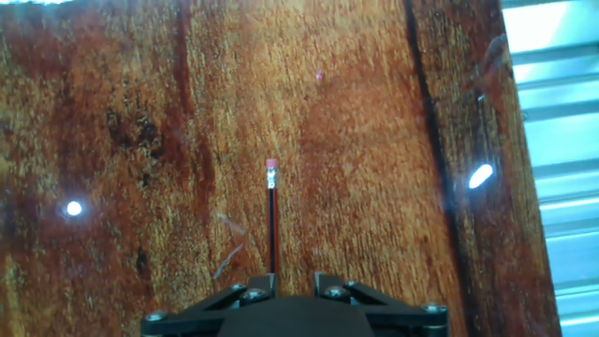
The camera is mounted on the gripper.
How far does the spot at pixel (400, 279) lie from the point of view of this shot (centimetres)?
Answer: ~28.6cm
distance from the spot at pixel (91, 299) to the spot at pixel (400, 279) (centimetres)?
Answer: ~20.9cm
Tell me the distance from the viewpoint to the spot at pixel (91, 299). Give it in centimetres.
Answer: ~28.7cm
How far is the spot at pixel (316, 30) from where the picture was taken (centimetres)?
Answer: ~29.1cm
